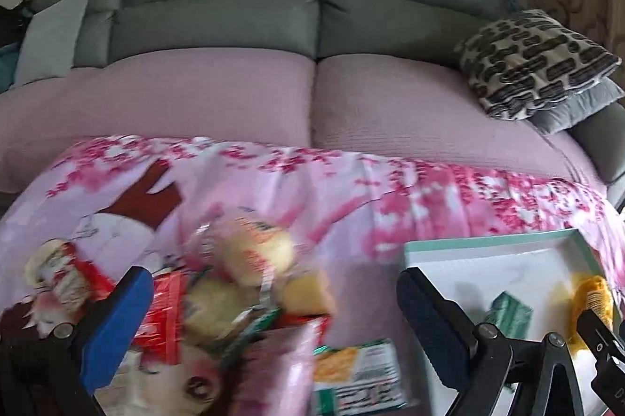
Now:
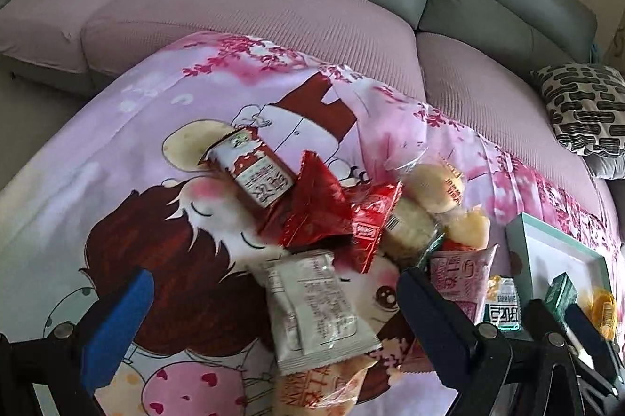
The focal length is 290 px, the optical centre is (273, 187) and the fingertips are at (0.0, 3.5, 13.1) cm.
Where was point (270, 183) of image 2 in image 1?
[76, 292]
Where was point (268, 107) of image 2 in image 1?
[97, 215]
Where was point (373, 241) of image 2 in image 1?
[154, 337]
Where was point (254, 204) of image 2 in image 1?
[66, 311]
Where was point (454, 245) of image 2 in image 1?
[289, 319]
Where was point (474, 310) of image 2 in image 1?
[266, 410]
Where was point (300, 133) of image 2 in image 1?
[119, 234]
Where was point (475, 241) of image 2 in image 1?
[317, 308]
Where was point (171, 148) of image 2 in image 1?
[28, 270]
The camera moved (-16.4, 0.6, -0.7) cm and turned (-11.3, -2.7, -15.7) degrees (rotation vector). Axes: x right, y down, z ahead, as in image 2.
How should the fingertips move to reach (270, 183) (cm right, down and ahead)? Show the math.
Match in image 1: (76, 292)
Lens distortion: too large to triangulate
Depth ≈ 21.0 cm
Right of the camera = (x - centre x) · depth / focal length = (270 - 273) · 21.0 / 290 = -0.2 cm
Down from the camera = (y - centre y) · depth / focal length = (183 - 187) · 21.0 / 290 = -0.3 cm
Offset = (right, down, depth) - fingertips = (-0.2, -0.3, 21.0) - (0.0, 3.5, 13.1) = (-0.2, -3.8, 7.9) cm
Would closing now pinch that exact spot? no
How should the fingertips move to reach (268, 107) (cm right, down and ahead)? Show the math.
Match in image 1: (97, 215)
Lens distortion: too large to triangulate
Depth ≈ 27.9 cm
Right of the camera ≈ -0.4 cm
Down from the camera ≈ -7.9 cm
Offset = (right, down, depth) - fingertips = (-0.4, -7.9, 27.9) - (0.0, 3.5, 13.1) = (-0.4, -11.4, 14.8) cm
Would closing now pinch that exact spot? no
